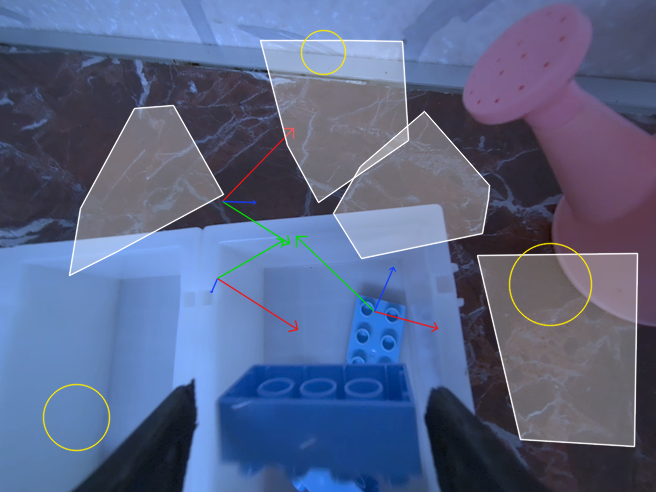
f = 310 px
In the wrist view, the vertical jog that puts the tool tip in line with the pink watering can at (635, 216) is 3 cm up.
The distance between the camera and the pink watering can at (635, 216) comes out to 14 cm.
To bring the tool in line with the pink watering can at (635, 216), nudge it right.
